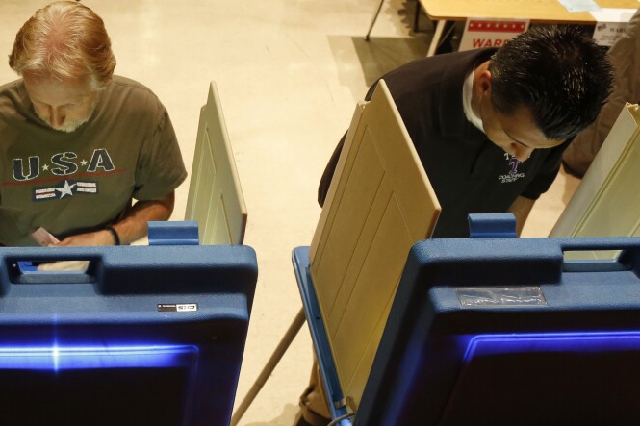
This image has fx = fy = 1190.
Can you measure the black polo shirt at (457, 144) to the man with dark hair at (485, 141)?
0.05 m.
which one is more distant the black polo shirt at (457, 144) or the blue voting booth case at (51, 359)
The black polo shirt.
